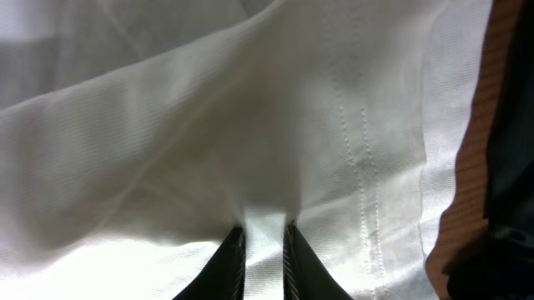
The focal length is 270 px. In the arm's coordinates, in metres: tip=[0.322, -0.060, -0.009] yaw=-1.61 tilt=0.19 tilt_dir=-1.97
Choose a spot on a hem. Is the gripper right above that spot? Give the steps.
Hem: pixel (366, 207)
Spot straight below the gripper: (262, 240)
Error right in the picture ≈ 0.037 m
Error up in the picture ≈ 0.012 m
Picture right, in the arm's axes = (cos(yaw), sin(yaw)) = (cos(-1.61), sin(-1.61)) = (-0.039, -0.999)
Picture up, in the arm's axes = (-sin(yaw), cos(yaw)) = (0.999, -0.039)
Move = error right * picture right + error up * picture up = 0.037 * (-0.039, -0.999) + 0.012 * (0.999, -0.039) = (0.011, -0.037) m
Target = tip + move = (0.322, -0.060) + (0.011, -0.037) = (0.333, -0.097) m
Distance to move = sqrt(0.011^2 + (-0.037)^2) = 0.039 m
Lined up (within 0.02 m)? 0.039 >= 0.02, so no
